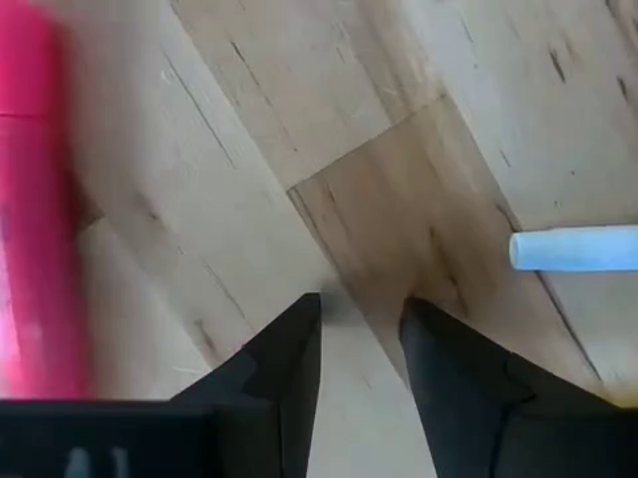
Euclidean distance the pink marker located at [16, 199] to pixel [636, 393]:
149 mm
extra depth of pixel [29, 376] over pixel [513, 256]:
24 mm
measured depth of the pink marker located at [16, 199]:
102 mm
